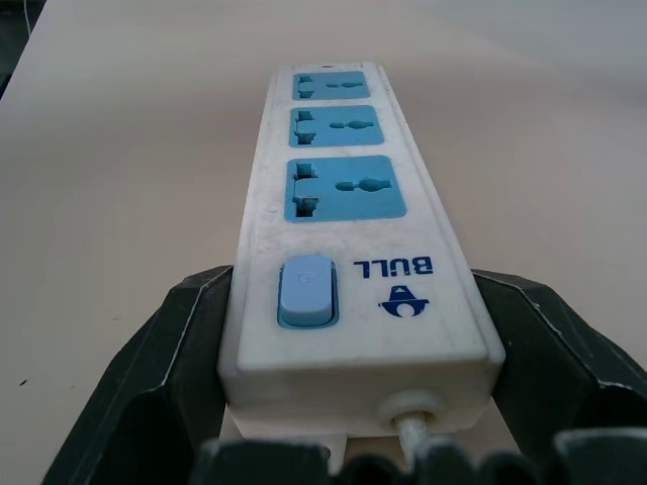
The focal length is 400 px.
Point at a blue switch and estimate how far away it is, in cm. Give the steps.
Pixel: (306, 291)
Edge pixels: (279, 291), (335, 291)
Size in the image = 335 - 279 = 56 px
Physical size ≈ 1.1 cm
Depth = focal length × physical size / size in the image = 400 × 1.1 / 56 = 7.9 cm
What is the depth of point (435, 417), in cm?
8.2
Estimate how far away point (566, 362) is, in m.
0.061
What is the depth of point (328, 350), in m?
0.072
